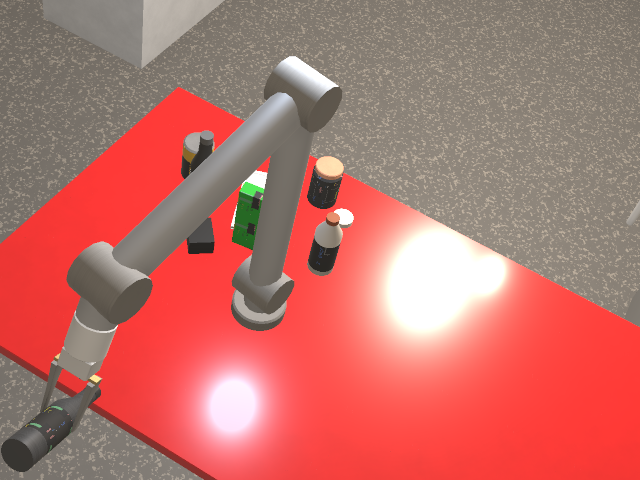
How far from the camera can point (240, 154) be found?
1.501 m

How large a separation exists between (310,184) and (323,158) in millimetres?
74

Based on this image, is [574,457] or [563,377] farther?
[563,377]

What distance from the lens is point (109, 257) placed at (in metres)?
1.440

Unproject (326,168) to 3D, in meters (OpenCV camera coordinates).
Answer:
(0.015, -0.170, 2.192)

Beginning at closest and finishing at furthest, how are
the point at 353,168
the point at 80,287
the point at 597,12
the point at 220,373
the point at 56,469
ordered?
the point at 80,287 < the point at 220,373 < the point at 56,469 < the point at 353,168 < the point at 597,12

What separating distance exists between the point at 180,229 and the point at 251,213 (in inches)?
23.41

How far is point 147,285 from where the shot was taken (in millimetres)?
1459

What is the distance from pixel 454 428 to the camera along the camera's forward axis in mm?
1932

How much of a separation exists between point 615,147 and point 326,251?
81.09 inches

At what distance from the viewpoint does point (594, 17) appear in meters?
4.295

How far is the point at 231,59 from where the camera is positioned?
365.7 centimetres

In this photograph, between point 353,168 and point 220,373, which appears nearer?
point 220,373

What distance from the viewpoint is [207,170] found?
1.491 meters

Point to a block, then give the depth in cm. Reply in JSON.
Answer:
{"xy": [202, 239], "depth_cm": 209.1}

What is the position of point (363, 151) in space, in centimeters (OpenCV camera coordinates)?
(16.2, -33.1, 344.5)

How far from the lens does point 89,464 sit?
247.7cm

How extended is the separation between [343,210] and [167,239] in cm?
85.4
